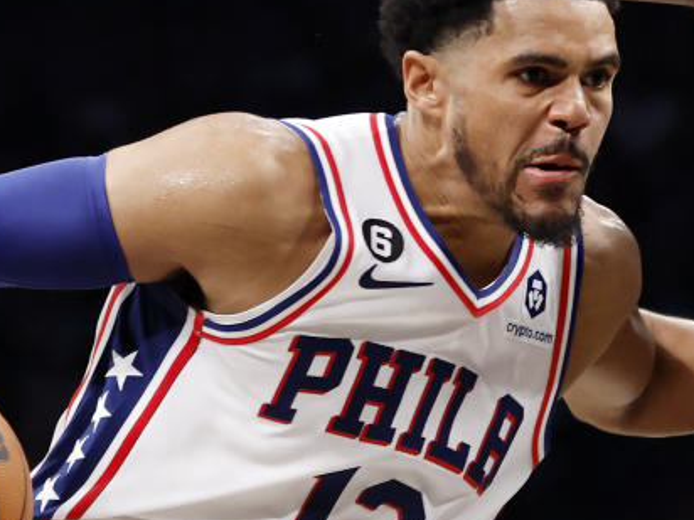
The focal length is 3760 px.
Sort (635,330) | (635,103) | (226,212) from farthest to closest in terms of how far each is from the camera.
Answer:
(635,103), (635,330), (226,212)

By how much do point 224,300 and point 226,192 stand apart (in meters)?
0.23

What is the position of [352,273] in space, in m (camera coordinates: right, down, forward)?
(0.01, 0.02, 6.04)

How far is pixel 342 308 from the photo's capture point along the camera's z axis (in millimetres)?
6038

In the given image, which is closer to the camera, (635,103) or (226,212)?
(226,212)

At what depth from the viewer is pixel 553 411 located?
678 centimetres

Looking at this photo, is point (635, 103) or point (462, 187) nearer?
point (462, 187)

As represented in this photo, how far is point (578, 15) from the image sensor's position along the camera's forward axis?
6101 mm

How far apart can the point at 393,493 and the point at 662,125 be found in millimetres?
13614

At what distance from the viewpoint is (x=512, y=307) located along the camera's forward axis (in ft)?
20.9

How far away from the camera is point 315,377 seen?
19.8 feet

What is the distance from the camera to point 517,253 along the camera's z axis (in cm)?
647

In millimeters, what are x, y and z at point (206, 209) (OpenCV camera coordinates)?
(-218, -78, 5834)

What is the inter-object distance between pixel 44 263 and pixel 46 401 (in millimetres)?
12863

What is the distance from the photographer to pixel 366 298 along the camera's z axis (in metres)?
6.08

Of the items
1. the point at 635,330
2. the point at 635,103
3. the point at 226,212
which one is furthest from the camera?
the point at 635,103

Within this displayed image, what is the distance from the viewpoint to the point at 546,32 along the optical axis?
6.05 m

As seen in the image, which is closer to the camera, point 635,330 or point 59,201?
point 59,201

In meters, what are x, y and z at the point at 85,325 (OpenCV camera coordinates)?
(-1.34, 0.34, 19.38)

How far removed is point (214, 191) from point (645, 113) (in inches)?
555

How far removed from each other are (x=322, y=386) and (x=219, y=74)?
1389 cm

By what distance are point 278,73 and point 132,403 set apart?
1397 cm

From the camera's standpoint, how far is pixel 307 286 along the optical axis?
5.99 m
